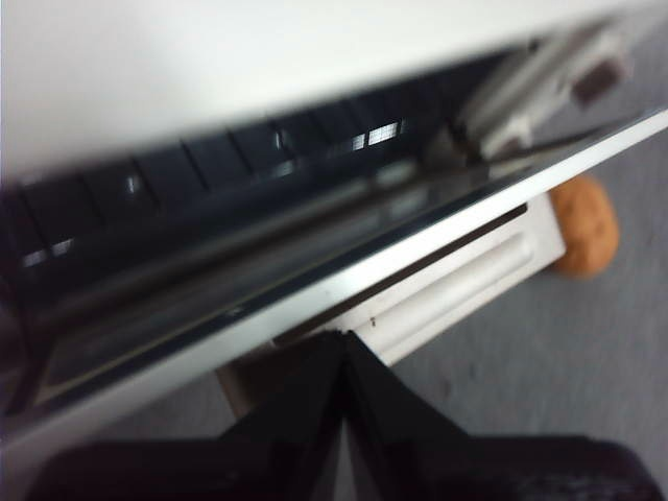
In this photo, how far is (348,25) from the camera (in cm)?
13.3

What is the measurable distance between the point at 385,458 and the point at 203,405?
0.229 meters

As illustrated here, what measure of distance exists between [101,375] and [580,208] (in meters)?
0.334

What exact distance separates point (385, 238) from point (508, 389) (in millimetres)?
231

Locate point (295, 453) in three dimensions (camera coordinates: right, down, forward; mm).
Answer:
(-7, 31, 72)

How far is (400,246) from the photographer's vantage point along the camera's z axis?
0.476 ft

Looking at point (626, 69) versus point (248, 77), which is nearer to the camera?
point (248, 77)

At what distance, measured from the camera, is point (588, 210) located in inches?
13.59

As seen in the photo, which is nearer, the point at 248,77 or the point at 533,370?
the point at 248,77

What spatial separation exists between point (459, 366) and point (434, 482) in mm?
287

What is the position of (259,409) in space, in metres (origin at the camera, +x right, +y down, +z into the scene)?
(-0.015, 0.030, 0.088)

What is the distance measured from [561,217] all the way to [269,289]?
28.9 centimetres

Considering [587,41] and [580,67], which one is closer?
[587,41]

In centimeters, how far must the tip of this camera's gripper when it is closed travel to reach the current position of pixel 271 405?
3.6

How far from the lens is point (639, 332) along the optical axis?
383 millimetres

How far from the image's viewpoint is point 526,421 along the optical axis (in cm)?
32.6

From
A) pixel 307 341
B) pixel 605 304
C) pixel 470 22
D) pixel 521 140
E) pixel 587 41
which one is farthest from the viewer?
pixel 605 304

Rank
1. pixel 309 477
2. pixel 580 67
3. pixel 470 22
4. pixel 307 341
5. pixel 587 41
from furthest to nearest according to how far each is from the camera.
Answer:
pixel 580 67 → pixel 587 41 → pixel 307 341 → pixel 470 22 → pixel 309 477

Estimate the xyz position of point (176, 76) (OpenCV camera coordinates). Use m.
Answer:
(-0.039, -0.041, 0.112)

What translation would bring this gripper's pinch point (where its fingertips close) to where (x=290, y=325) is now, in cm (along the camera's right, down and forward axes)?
(-1.5, -0.9, 0.9)

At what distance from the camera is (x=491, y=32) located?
0.149m

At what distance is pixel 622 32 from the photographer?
8.47 inches

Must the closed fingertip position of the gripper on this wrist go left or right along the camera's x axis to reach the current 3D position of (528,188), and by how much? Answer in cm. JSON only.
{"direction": "right", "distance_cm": 6.4}

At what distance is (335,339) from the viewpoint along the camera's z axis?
12.3 centimetres

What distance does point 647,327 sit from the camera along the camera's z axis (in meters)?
0.387

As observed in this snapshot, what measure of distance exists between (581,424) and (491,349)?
85 mm

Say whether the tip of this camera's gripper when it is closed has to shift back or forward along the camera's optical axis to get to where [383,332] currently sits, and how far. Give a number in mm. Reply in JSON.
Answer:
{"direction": "forward", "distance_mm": 88}
